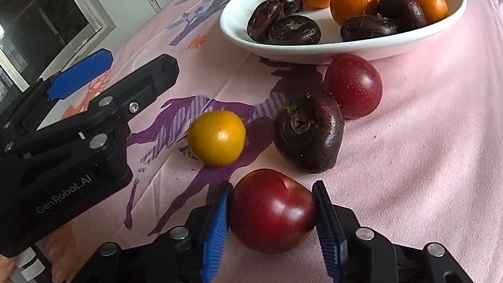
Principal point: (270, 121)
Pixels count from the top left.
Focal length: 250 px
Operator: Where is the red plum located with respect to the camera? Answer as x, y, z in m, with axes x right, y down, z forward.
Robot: (0.044, -0.022, 0.130)
